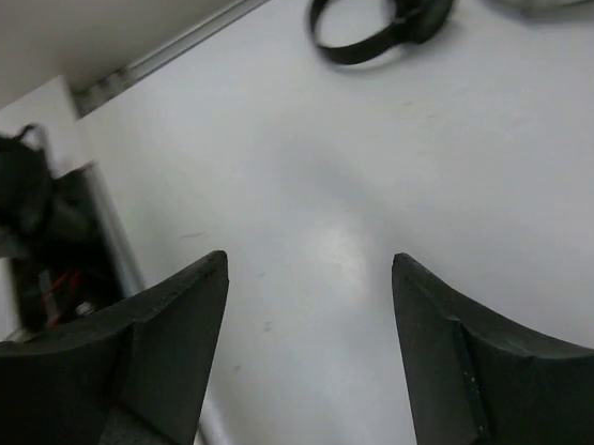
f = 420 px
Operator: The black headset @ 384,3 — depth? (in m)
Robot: 0.498 meters
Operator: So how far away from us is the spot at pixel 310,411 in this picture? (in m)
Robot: 0.321 meters
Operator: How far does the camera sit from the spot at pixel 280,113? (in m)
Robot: 0.467 meters
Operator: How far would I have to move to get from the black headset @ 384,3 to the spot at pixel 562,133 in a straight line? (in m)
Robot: 0.267 meters
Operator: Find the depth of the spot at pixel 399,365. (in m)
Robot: 0.317 meters
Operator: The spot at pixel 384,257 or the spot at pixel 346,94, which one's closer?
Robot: the spot at pixel 384,257
